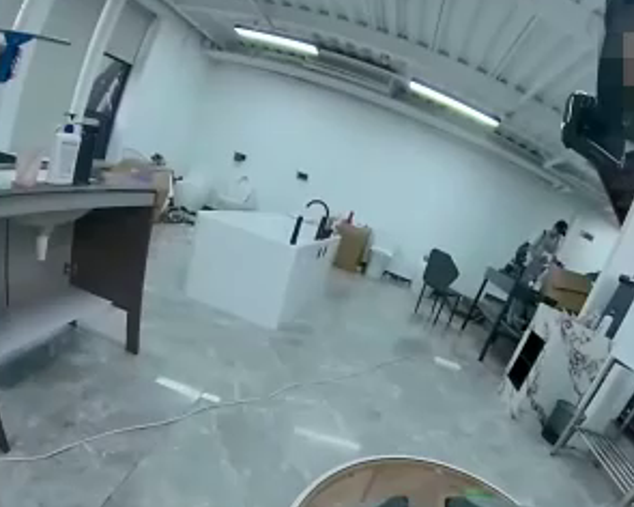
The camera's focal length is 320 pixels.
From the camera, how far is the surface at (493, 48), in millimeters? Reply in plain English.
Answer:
The surface at (493, 48) sits 2670 mm from the camera.
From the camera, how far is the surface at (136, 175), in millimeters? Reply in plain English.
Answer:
The surface at (136, 175) sits 3547 mm from the camera.
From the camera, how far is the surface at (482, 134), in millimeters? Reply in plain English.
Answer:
The surface at (482, 134) sits 4173 mm from the camera.
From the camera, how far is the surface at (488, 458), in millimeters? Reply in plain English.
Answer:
The surface at (488, 458) sits 1189 mm from the camera.
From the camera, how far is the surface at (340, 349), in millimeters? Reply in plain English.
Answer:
The surface at (340, 349) sits 2049 mm from the camera.
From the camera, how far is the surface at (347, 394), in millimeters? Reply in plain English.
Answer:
The surface at (347, 394) sits 1532 mm from the camera.
